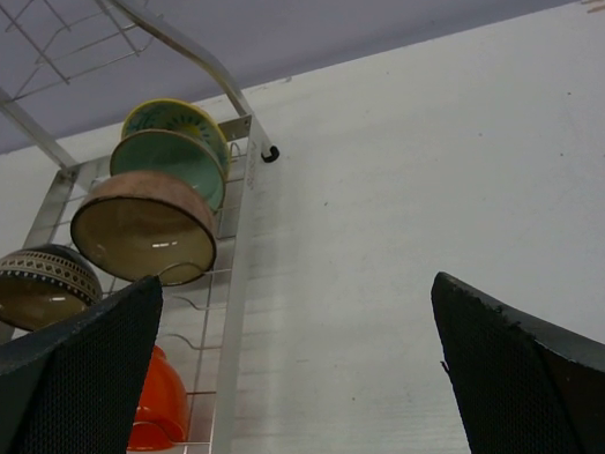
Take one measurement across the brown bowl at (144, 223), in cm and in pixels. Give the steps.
True size: about 12.2 cm
Opposite edges: (71, 228), (213, 228)
Size in pixels = 213 - 71 = 142 px
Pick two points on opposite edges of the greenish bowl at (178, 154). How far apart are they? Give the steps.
True size: about 10.7 cm
Opposite edges: (119, 144), (223, 181)
Size in pixels = sqrt((223 - 119)^2 + (181 - 144)^2) = 110 px
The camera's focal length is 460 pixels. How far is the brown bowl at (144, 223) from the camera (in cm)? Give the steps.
Depth = focal length * true size / size in pixels = 460 * 12.2 / 142 = 39.5 cm
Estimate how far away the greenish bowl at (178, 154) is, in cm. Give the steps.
Depth = focal length * true size / size in pixels = 460 * 10.7 / 110 = 44.7 cm
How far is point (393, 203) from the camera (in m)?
0.471
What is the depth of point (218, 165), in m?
0.453
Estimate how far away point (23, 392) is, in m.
0.075
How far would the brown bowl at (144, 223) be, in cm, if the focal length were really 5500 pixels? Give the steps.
Depth = focal length * true size / size in pixels = 5500 * 12.2 / 142 = 472.5 cm
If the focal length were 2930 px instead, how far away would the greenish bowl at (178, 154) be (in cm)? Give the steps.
Depth = focal length * true size / size in pixels = 2930 * 10.7 / 110 = 285.0 cm
